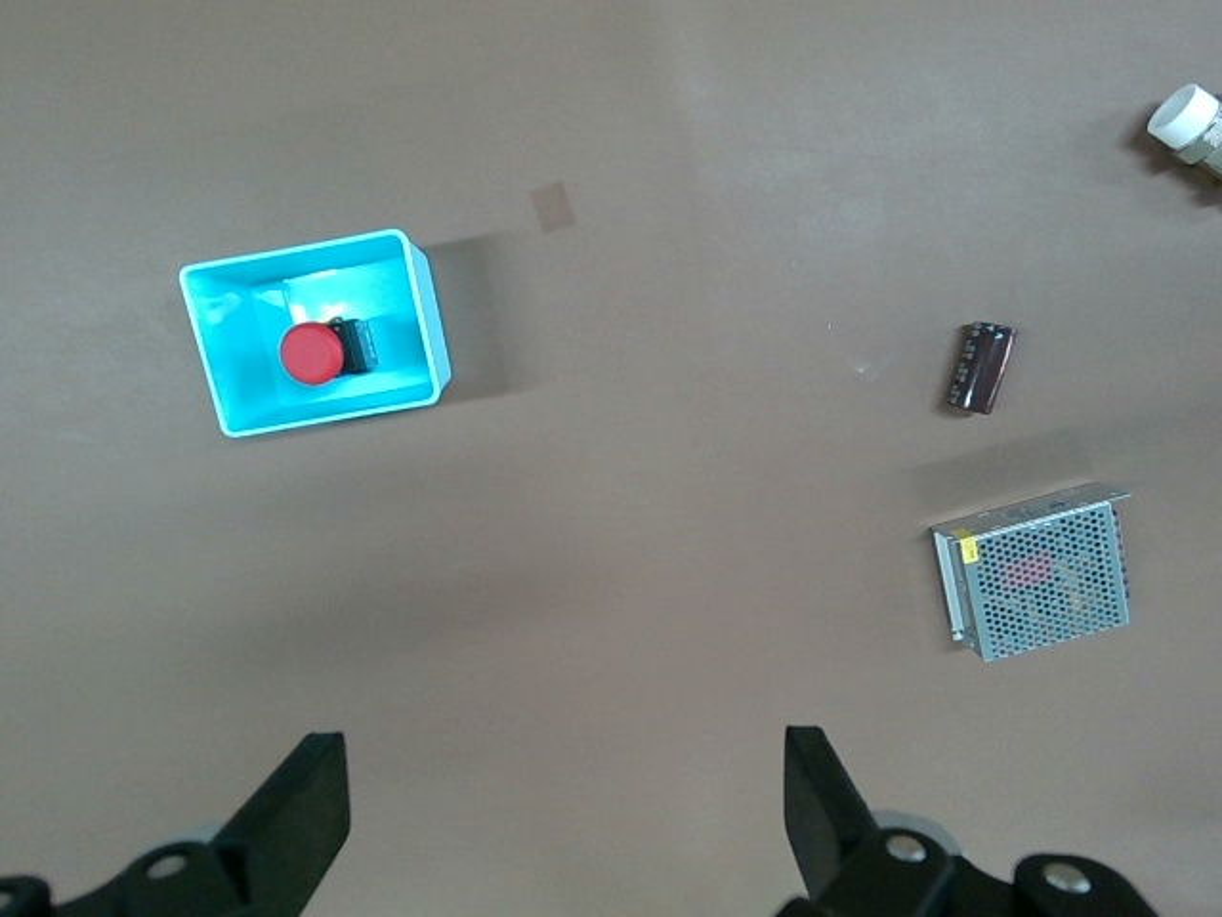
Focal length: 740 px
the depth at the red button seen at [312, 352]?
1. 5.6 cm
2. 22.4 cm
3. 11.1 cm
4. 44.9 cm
4.
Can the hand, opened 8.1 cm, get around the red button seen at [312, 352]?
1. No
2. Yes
2.
